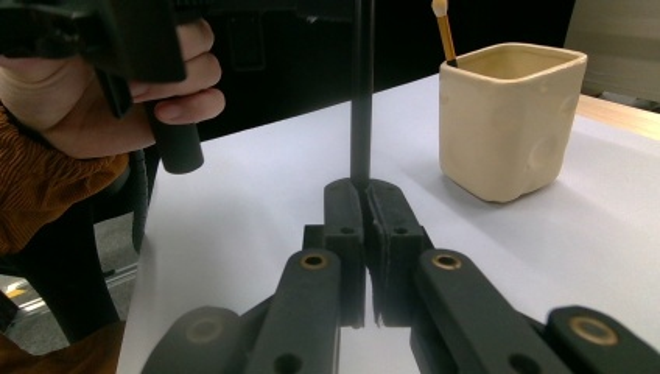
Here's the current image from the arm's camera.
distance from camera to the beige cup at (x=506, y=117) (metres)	0.239
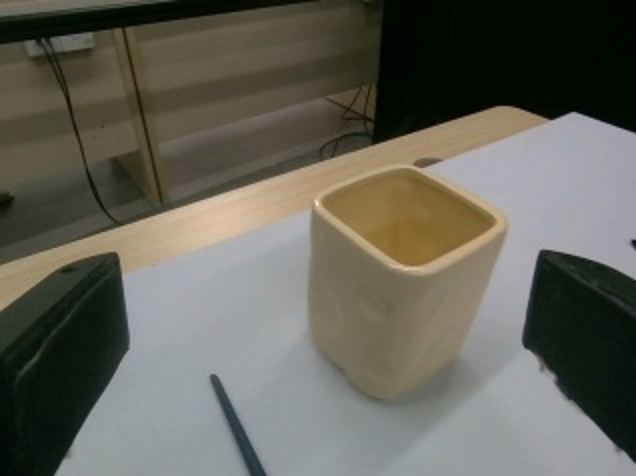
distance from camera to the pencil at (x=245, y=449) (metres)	0.240
